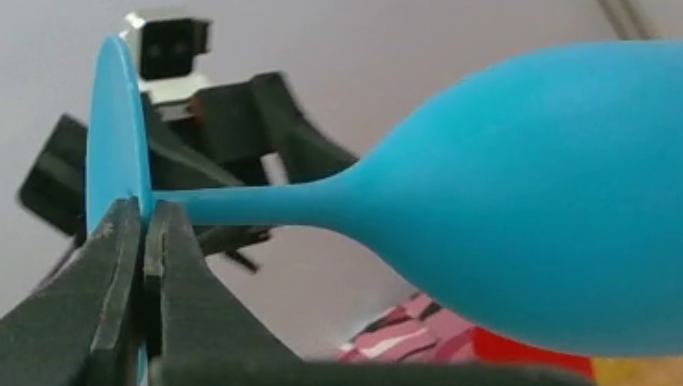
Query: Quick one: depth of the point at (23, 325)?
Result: Estimated at 8 cm.
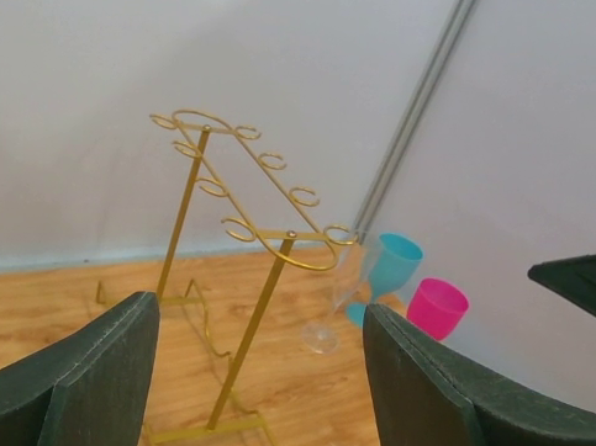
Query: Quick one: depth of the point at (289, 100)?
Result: Estimated at 95 cm.
